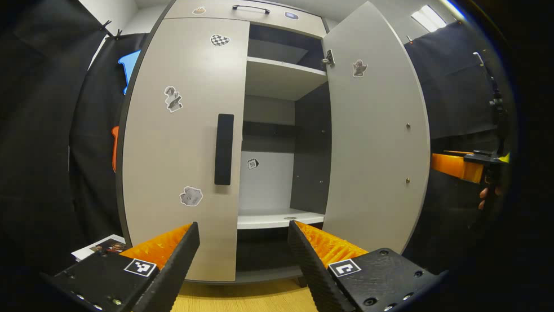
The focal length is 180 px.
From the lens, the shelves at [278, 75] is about 461 millimetres away.
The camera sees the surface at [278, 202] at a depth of 740 millimetres.
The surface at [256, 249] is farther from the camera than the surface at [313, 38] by 240 millimetres.
